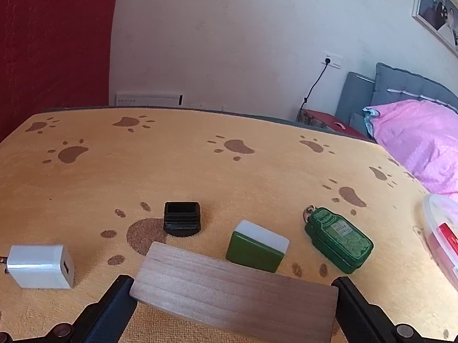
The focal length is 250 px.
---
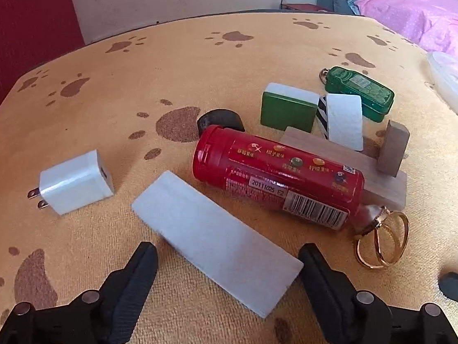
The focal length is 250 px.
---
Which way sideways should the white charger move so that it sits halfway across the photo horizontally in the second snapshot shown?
right
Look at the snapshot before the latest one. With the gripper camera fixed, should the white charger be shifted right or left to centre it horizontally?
right
